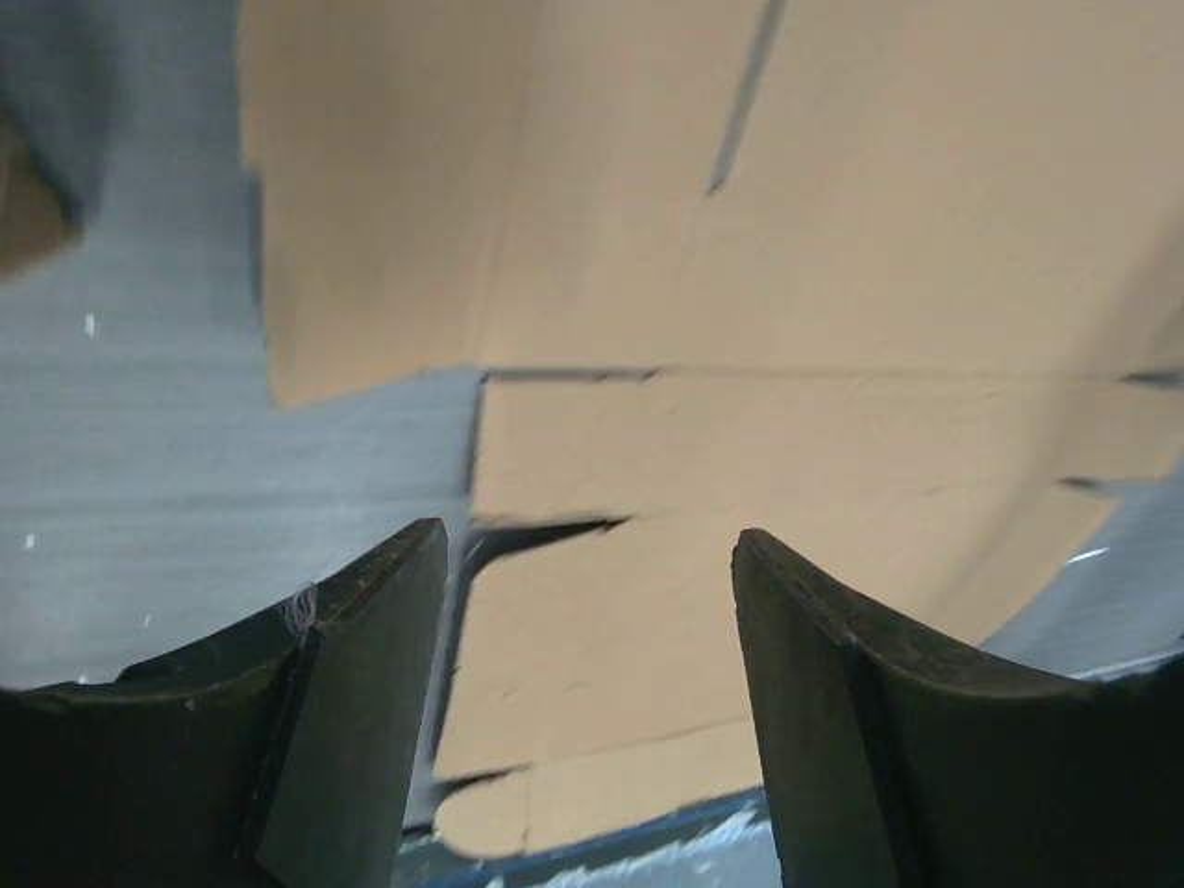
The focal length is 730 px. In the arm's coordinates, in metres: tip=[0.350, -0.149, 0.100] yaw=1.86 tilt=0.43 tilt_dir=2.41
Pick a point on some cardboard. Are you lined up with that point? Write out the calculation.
Cardboard: pixel (951, 195)
Where the gripper would land: (478, 337)
Error right in the image ≈ 0.162 m
Error up in the image ≈ 0.026 m
Image right, in the arm's axes = (cos(yaw), sin(yaw)) = (cos(1.86), sin(1.86)) = (-0.285, 0.958)
Image up, in the arm's axes = (-sin(yaw), cos(yaw)) = (-0.958, -0.285)
Move = error right · image right + error up · image up = 0.162 · (-0.285, 0.958) + 0.026 · (-0.958, -0.285) = (-0.071, 0.148) m
Target = tip + move = (0.350, -0.149) + (-0.071, 0.148) = (0.279, -0.001) m
Length of the move = √((-0.071)² + 0.148²) = 0.164 m
Lined up (within 0.02 m)? 0.164 ≥ 0.02, so no
